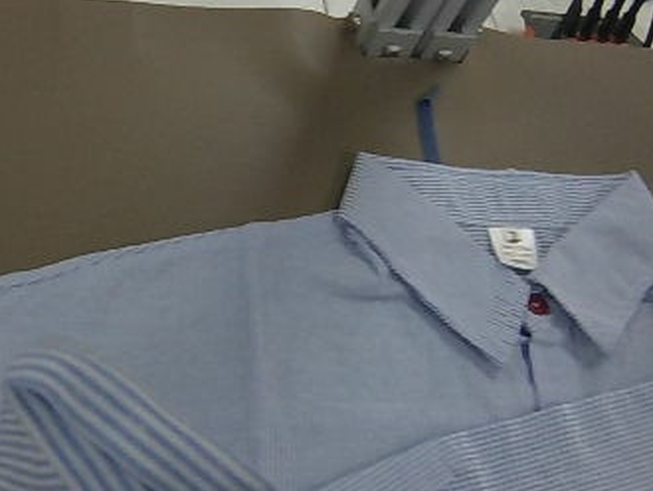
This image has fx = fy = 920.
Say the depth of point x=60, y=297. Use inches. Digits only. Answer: 15.4
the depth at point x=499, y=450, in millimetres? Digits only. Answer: 423
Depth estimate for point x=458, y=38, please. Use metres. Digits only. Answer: 0.517
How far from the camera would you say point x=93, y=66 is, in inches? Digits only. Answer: 18.0
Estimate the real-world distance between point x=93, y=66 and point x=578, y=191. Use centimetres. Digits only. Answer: 27.0
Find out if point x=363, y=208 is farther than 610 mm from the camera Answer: no
